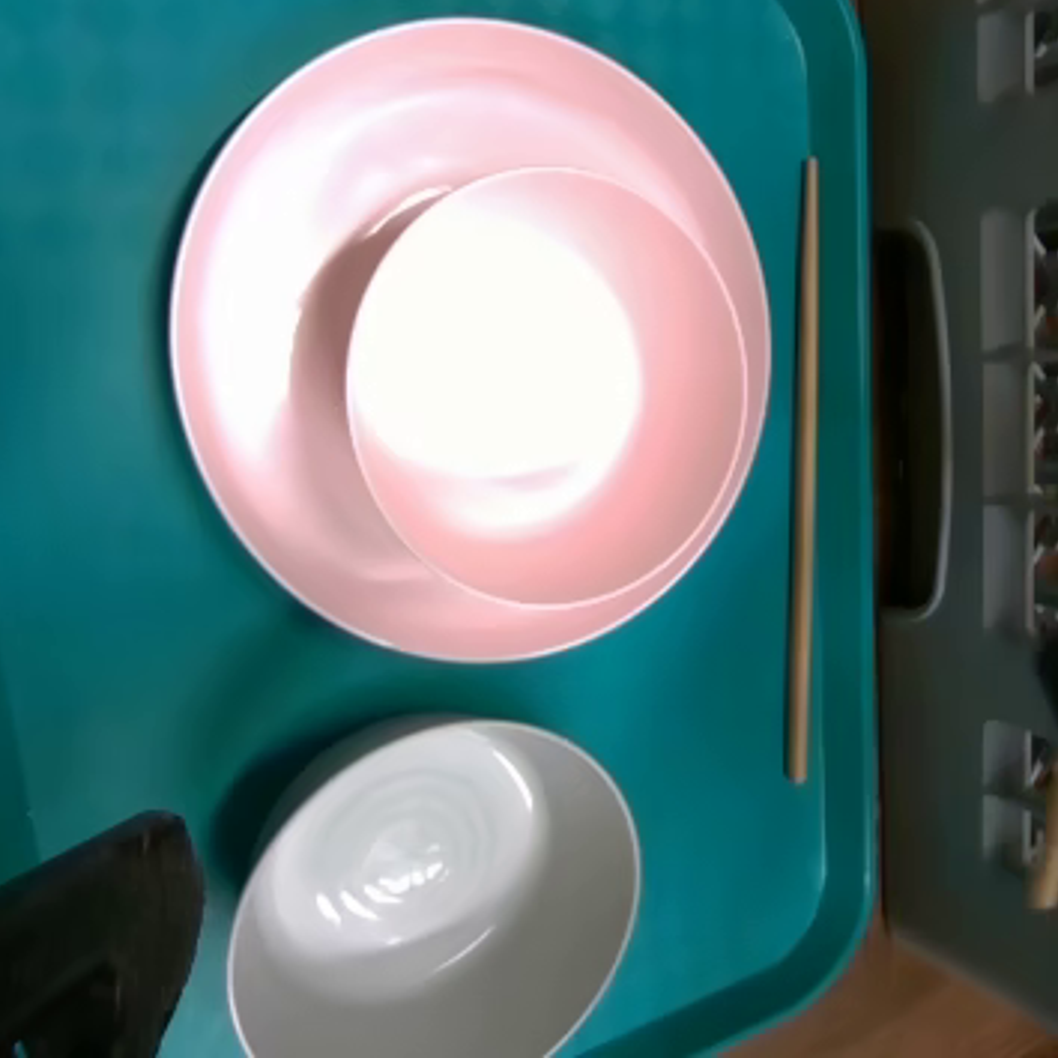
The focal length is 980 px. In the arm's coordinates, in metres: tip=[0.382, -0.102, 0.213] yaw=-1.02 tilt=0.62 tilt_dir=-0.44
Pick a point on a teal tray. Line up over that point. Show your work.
Teal tray: at (22, 103)
Going straight down, the gripper lands at: (288, 560)
Gap right in the image ≈ -0.055 m
Gap up in the image ≈ 0.115 m
Image right, in the arm's axes = (cos(yaw), sin(yaw)) = (cos(-1.02), sin(-1.02)) = (0.523, -0.852)
Image up, in the arm's axes = (-sin(yaw), cos(yaw)) = (0.852, 0.523)
Move = gap right · image right + gap up · image up = -0.055 · (0.523, -0.852) + 0.115 · (0.852, 0.523) = (0.069, 0.107) m
New position = tip + move = (0.382, -0.102) + (0.069, 0.107) = (0.451, 0.005) m
Distance to move = √(0.069² + 0.107²) = 0.127 m
Already lined up (within 0.02 m)? 0.127 ≥ 0.02, so no
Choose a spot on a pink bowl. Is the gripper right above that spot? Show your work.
Pink bowl: at (548, 390)
Going straight down, the gripper lands at: (288, 560)
Gap right in the image ≈ 0.083 m
Gap up in the image ≈ 0.045 m
Image right, in the arm's axes = (cos(yaw), sin(yaw)) = (cos(-1.02), sin(-1.02)) = (0.523, -0.852)
Image up, in the arm's axes = (-sin(yaw), cos(yaw)) = (0.852, 0.523)
Move = gap right · image right + gap up · image up = 0.083 · (0.523, -0.852) + 0.045 · (0.852, 0.523) = (0.082, -0.047) m
New position = tip + move = (0.382, -0.102) + (0.082, -0.047) = (0.464, -0.149) m
Distance to move = √(0.082² + (-0.047)²) = 0.095 m
Lined up (within 0.02 m)? 0.095 ≥ 0.02, so no
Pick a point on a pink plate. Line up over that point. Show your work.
Pink plate: at (440, 103)
Going straight down, the gripper lands at: (288, 560)
Gap right in the image ≈ 0.049 m
Gap up in the image ≈ 0.127 m
Image right, in the arm's axes = (cos(yaw), sin(yaw)) = (cos(-1.02), sin(-1.02)) = (0.523, -0.852)
Image up, in the arm's axes = (-sin(yaw), cos(yaw)) = (0.852, 0.523)
Move = gap right · image right + gap up · image up = 0.049 · (0.523, -0.852) + 0.127 · (0.852, 0.523) = (0.134, 0.025) m
New position = tip + move = (0.382, -0.102) + (0.134, 0.025) = (0.516, -0.077) m
Distance to move = √(0.134² + 0.025²) = 0.136 m
Already lined up (within 0.02 m)? 0.136 ≥ 0.02, so no
